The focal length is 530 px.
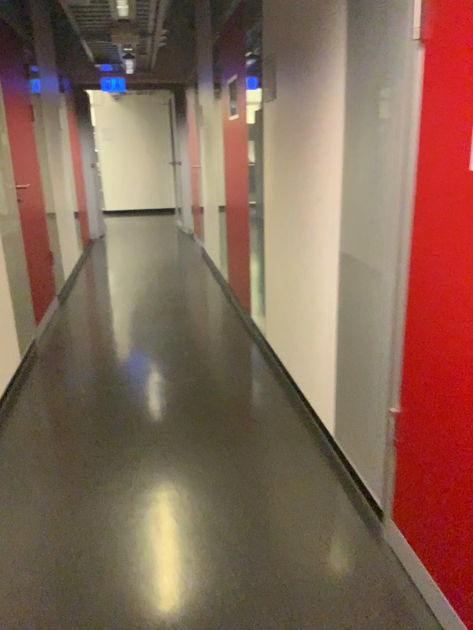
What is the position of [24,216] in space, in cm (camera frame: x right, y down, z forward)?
(-141, -61, 354)

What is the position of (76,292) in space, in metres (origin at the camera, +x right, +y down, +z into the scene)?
(-1.49, -0.14, 4.94)

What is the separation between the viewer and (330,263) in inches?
82.7

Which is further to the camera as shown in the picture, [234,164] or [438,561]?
[234,164]

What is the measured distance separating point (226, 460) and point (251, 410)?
0.45m

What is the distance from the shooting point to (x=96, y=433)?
2463 mm

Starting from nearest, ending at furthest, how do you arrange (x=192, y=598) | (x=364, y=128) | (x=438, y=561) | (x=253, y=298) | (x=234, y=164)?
(x=438, y=561), (x=192, y=598), (x=364, y=128), (x=253, y=298), (x=234, y=164)

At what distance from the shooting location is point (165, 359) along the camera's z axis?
332 centimetres

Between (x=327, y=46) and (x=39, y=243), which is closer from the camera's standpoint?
(x=327, y=46)

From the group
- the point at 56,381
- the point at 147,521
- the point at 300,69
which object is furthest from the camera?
the point at 56,381

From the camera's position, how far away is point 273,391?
285cm

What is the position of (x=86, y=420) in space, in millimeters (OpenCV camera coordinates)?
(-729, 551, 2580)

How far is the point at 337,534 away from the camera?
5.86 ft

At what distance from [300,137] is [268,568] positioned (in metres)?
1.72

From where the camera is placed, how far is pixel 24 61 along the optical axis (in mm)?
3627

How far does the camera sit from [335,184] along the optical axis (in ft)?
6.44

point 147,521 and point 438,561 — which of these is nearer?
point 438,561

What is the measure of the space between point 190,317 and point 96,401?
4.82 ft

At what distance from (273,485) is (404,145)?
1.33 meters

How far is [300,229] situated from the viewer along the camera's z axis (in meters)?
2.46

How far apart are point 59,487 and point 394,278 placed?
1.50 metres

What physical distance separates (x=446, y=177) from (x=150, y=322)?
10.1ft

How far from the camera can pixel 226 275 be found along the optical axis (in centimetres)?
453
